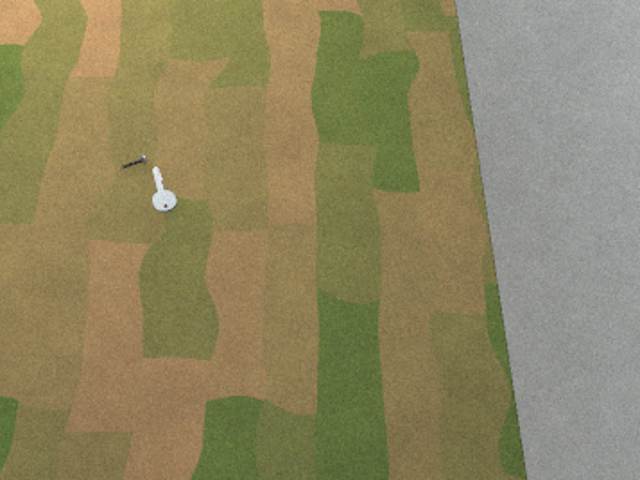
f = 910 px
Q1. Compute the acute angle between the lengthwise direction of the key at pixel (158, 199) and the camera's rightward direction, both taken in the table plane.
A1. ~72°

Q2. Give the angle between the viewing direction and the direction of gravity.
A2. ~30°

